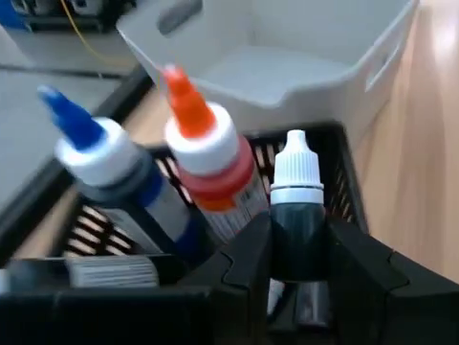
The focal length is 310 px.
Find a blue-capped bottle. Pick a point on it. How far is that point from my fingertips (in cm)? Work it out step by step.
Where the fingertips would meet: at (298, 229), depth ≈ 11.0 cm
Blue-capped bottle: at (123, 185), depth ≈ 13.5 cm
Forward = object depth − fingertip depth = 13.5 − 11.0 = 2.5 cm
Right of the fingertips ≈ -7.4 cm
Down from the fingertips ≈ -1.5 cm
Total distance = √(forward² + right² + down²) = √(2.5² + (-7.4)² + (-1.5)²) = 8.0 cm
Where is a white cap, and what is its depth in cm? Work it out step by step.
Location: (297, 187)
Opposite edges: (274, 167), (318, 167)
Size in the image = 318 − 274 = 44 px
Real size ≈ 1.5 cm
Depth = focal length × real size / size in the image = 310 × 1.5 / 44 = 10.6 cm
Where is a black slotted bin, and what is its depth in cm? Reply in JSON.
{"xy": [91, 238], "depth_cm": 17.8}
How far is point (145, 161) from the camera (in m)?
0.143
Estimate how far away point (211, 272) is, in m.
0.065
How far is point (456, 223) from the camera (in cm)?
18.2
